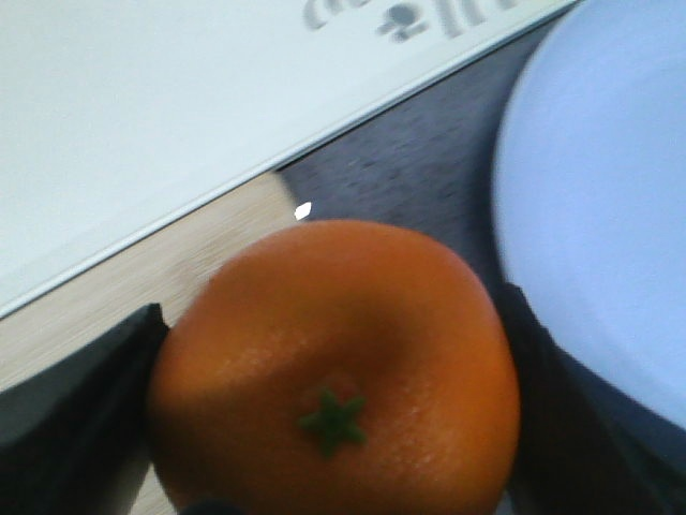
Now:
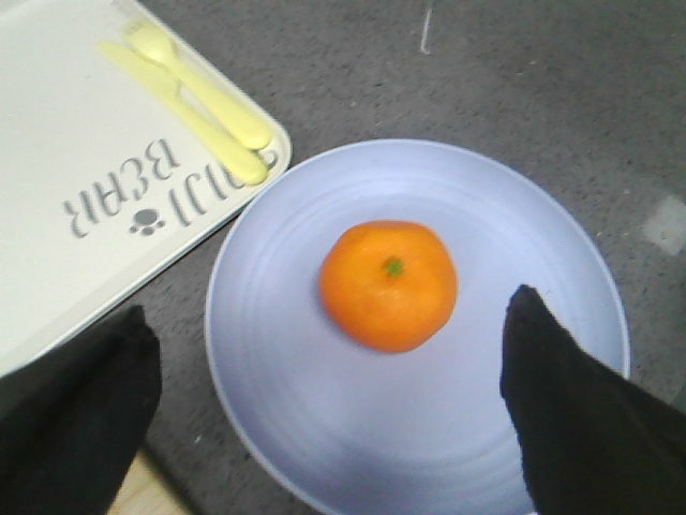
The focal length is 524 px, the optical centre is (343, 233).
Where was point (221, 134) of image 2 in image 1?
out of view
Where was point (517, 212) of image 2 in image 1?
out of view
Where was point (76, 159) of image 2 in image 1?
out of view
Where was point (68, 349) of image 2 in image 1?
on the gripper
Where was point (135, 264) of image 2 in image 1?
[388, 73]
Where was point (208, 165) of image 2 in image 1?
out of view
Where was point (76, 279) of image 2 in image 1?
[311, 79]
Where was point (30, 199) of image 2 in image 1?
out of view
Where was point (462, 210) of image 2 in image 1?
out of view
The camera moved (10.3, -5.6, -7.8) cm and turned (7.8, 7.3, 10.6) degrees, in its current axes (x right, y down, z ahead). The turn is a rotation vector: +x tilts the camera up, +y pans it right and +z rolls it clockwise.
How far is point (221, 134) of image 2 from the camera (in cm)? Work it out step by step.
Same point in image 1: out of view, so can't triangulate
Depth ≈ 35.6 cm
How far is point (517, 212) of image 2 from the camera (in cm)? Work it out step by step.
Same point in image 1: out of view, so can't triangulate
Depth ≈ 32.8 cm
